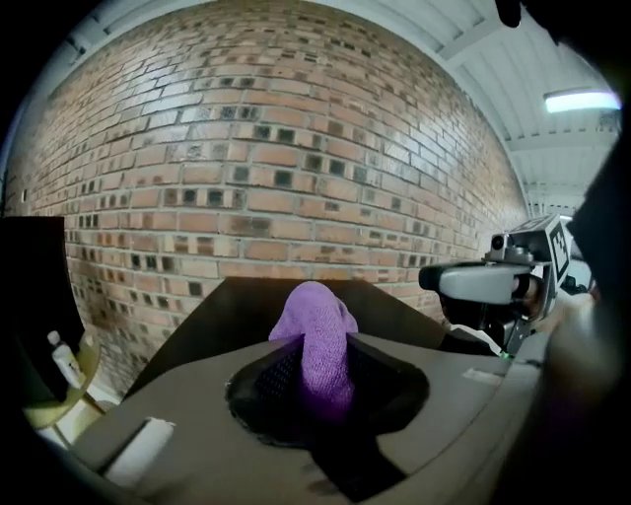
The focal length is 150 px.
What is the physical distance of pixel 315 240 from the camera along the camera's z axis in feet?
1.320

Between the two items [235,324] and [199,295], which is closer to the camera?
[235,324]

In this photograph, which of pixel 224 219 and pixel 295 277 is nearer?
pixel 224 219

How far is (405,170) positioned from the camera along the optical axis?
43.9cm

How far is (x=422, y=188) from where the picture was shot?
47.1 cm

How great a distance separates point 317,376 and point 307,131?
19.15 inches

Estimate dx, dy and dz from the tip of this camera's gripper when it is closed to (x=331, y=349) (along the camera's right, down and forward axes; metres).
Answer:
(-0.001, 0.005, -0.028)

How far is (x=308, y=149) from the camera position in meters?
0.350

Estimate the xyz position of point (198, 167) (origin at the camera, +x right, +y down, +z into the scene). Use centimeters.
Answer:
(-30.9, -22.1, 28.6)

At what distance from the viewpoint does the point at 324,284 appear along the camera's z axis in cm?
38.5

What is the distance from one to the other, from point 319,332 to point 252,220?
1.107 feet

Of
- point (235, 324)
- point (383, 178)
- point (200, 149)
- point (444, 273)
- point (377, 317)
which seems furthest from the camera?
point (383, 178)

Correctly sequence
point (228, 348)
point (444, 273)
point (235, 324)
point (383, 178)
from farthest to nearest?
point (383, 178), point (235, 324), point (228, 348), point (444, 273)

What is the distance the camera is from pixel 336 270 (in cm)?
43.5

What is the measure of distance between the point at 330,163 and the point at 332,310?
15.62 inches

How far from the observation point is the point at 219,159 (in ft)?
0.974

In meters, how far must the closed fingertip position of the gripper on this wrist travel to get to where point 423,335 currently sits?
0.176

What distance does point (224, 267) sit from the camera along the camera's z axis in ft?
1.149

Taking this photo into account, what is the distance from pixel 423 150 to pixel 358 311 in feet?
2.101

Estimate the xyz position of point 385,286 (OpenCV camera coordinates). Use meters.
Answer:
(0.230, 0.116, 0.498)

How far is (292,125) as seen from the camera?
0.326 m

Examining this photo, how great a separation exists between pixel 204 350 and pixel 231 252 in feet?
0.907

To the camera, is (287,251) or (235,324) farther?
(287,251)

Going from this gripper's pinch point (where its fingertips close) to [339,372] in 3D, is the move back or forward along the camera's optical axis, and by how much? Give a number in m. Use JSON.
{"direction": "back", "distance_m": 0.032}

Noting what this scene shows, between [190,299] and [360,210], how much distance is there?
1.822 ft

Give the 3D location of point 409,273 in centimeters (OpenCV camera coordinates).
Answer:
(34.4, 7.7, 52.2)

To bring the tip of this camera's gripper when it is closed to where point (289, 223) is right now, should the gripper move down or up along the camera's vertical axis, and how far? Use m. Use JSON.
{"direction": "up", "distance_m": 0.132}
